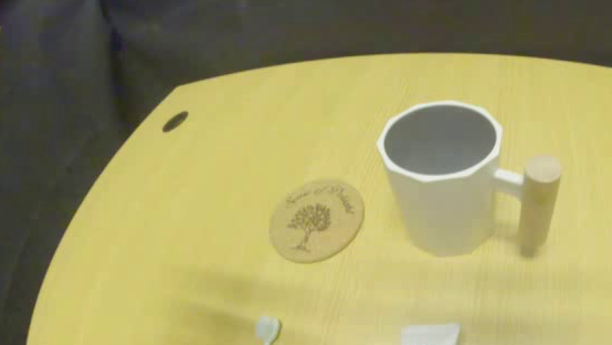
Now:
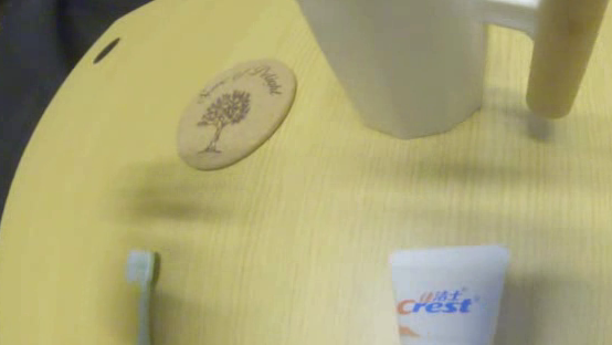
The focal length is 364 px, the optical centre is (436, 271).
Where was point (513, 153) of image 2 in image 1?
[509, 267]
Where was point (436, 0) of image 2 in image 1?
[467, 185]
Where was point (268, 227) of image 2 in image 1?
[348, 308]
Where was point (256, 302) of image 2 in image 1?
out of view
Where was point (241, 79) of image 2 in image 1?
[321, 194]
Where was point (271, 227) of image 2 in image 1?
[349, 308]
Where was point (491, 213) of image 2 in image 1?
[494, 307]
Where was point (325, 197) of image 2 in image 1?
[388, 292]
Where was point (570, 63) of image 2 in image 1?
[541, 216]
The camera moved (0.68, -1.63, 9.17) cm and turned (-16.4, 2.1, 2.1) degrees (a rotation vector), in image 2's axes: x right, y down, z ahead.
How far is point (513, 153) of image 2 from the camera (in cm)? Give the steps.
Same point in image 1: (509, 267)
Lens distortion: too large to triangulate
Depth ≈ 15.9 cm
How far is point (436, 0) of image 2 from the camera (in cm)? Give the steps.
Same point in image 1: (467, 185)
Lens distortion: too large to triangulate
Depth ≈ 7.9 cm
